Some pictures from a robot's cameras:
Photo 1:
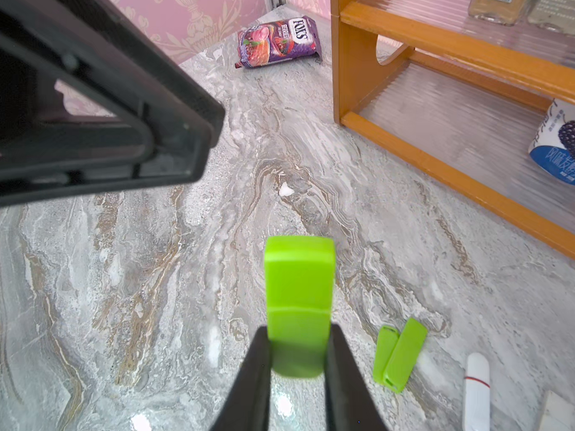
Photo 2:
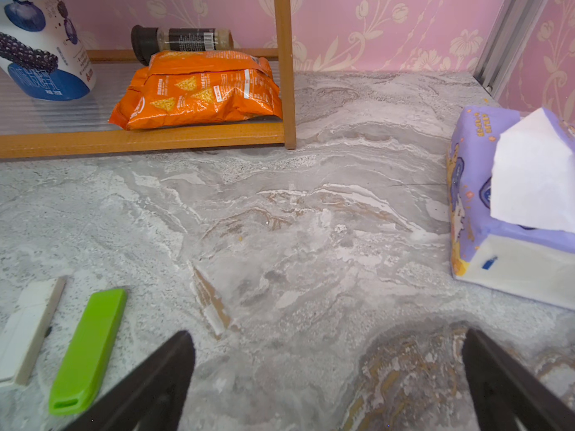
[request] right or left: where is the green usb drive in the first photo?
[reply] right
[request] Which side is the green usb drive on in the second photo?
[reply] left
